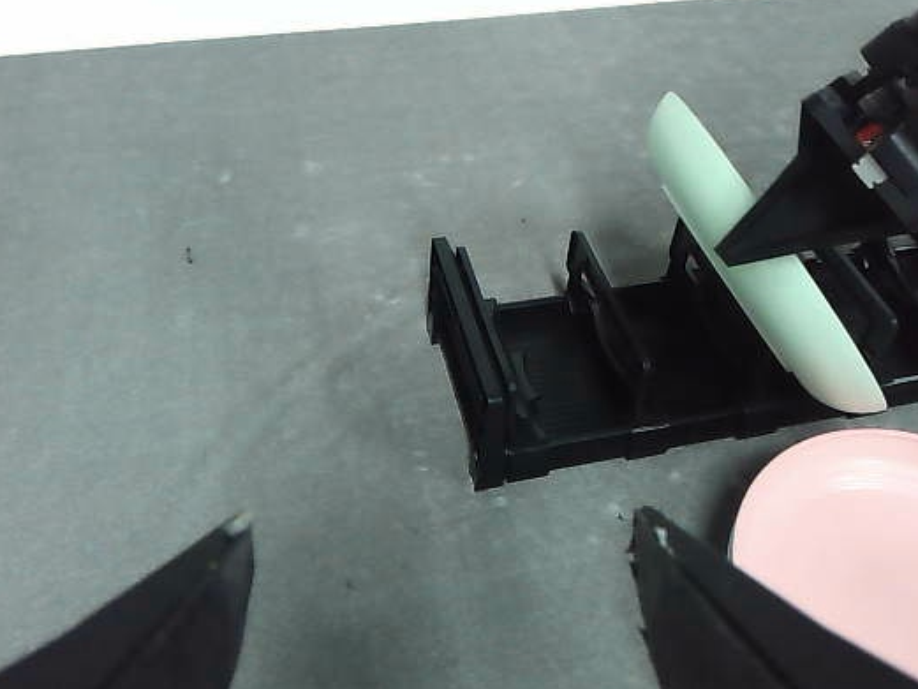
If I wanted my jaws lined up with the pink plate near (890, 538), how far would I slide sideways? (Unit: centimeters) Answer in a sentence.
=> The horizontal offset in the image from the tool tip to the pink plate near (890, 538) is 23.2 centimeters right.
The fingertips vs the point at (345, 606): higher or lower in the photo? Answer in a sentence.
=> The fingertips are higher in the photo.
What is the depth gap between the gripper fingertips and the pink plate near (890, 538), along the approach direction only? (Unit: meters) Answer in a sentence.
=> Along the gripper's pointing direction, the pink plate near (890, 538) lies ahead of the fingertips by 0.254 meters.
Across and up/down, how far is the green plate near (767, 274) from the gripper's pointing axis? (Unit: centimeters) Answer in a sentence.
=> The alignment correction needed for the green plate near (767, 274) in the gripper's own frame is 13.8 centimeters right and 2.2 centimeters down.
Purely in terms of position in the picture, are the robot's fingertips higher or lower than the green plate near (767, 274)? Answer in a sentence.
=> The robot's fingertips are lower in the picture.
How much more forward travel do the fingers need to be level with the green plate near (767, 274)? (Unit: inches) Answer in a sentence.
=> In the pointing direction, the distance still to close between the jaws and the green plate near (767, 274) is 9.1 inches.
